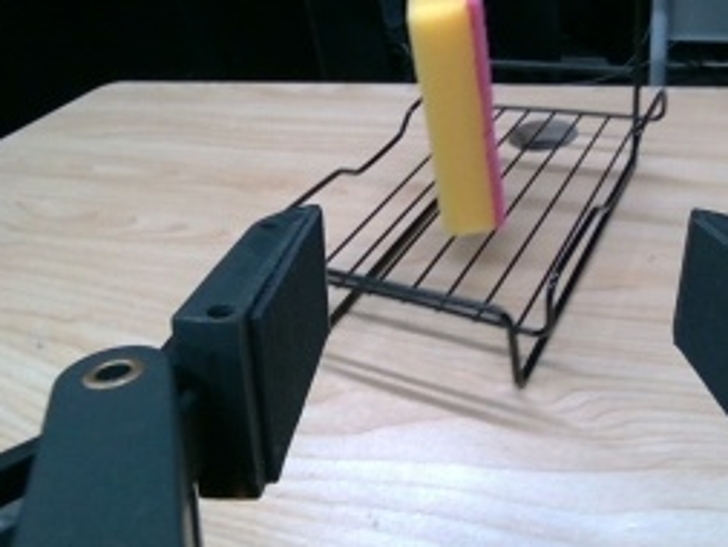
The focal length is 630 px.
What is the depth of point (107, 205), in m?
0.470
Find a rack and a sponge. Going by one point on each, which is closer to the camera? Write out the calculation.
Rack: at (568, 151), depth: about 42.9 cm
Sponge: at (444, 12), depth: about 24.6 cm
Depths: 24.6 < 42.9
Closer to the camera: sponge
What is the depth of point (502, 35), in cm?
186.1
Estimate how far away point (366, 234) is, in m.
0.384
